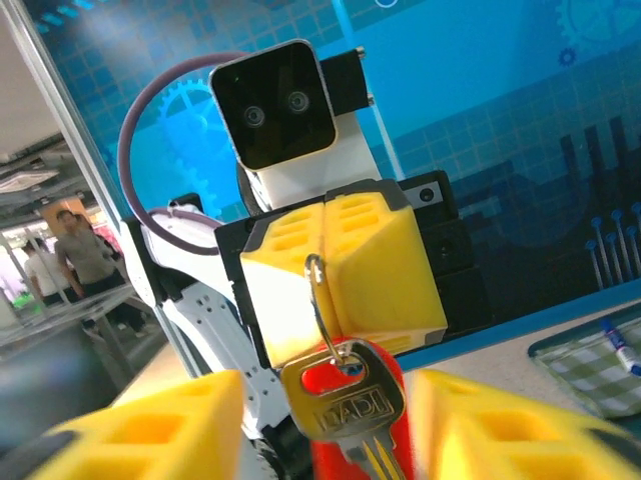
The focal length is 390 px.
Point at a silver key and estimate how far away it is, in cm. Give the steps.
Location: (353, 417)
Edges: (306, 435), (403, 399)
Size in the image = √((403 - 306)² + (435 - 399)²) = 103 px
Actual size ≈ 2.2 cm
Depth = focal length × actual size / size in the image = 390 × 2.2 / 103 = 8.3 cm
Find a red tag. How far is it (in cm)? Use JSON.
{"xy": [322, 379], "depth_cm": 8.0}
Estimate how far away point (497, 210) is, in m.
0.721
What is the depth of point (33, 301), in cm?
394.7
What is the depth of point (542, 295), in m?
0.756
